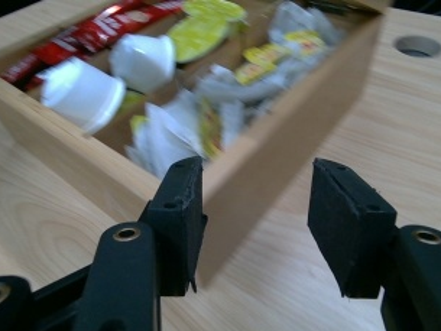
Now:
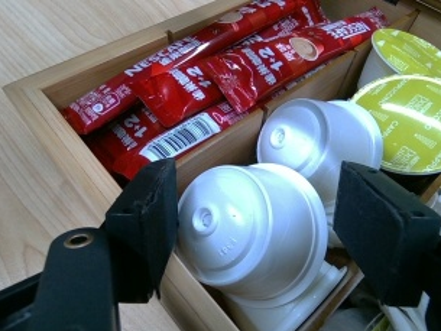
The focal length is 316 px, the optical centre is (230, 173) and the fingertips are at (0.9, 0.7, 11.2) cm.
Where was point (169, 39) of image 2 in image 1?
[61, 32]
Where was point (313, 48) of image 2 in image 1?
[143, 16]
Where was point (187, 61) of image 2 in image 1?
[65, 35]
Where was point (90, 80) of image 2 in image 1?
[12, 58]
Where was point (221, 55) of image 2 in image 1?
[82, 27]
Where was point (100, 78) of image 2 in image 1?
[17, 56]
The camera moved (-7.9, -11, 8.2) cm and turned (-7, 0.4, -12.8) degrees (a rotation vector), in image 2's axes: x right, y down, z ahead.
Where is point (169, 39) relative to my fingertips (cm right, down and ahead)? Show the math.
In image 1: (61, 32)
Lens distortion: small
Without the rotation = (61, 32) rotated by (7, -0.4, 12.8) degrees = (88, -56)
Shift in y = -56 − 39 = -95 px
Pixels from centre = -56 − 173 = -229 px
Depth = (focal length × move down − pixels from centre × move ahead) ÷ shift = (316 × (-11) − (-229) × 8.2) ÷ (-95) = (-3476 − (-1877.8)) ÷ (-95) = -1598.2 ÷ (-95) = 16.8 cm
Right of the camera = (x − centre x) × depth ÷ focal length = (169 − 230) × 16.8 ÷ 316 = -3.2 cm
Down from the camera = (y − centre y) × depth ÷ focal length = (39 − 173) × 16.8 ÷ 316 = -7.1 cm
From the fingertips = (right, down, depth) − fingertips = (-3.2, -7.1, 16.8) − (0.9, 0.7, 11.2) = (-4.1, -7.8, 5.6) cm
Would closing now pinch that exact spot? no
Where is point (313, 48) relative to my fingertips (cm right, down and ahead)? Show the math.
In image 1: (143, 16)
Lens distortion: small
Without the rotation = (143, 16) rotated by (7, -0.4, 12.8) degrees = (178, -53)
Shift in x = 178 − 313 = -135 px
Pixels from centre = 178 − 230 = -52 px
Depth = (focal length × move right − pixels from centre × move ahead) ÷ shift = (316 × (-7.9) − (-52) × 8.2) ÷ (-135) = (-2496.4 − (-426.4)) ÷ (-135) = -2070 ÷ (-135) = 15.3 cm
Right of the camera = (x − centre x) × depth ÷ focal length = (313 − 230) × 15.3 ÷ 316 = 4.0 cm
Down from the camera = (y − centre y) × depth ÷ focal length = (48 − 173) × 15.3 ÷ 316 = -6.1 cm
From the fingertips = (right, down, depth) − fingertips = (4.0, -6.1, 15.3) − (0.9, 0.7, 11.2) = (3.1, -6.8, 4.1) cm
Would closing now pinch that exact spot? no
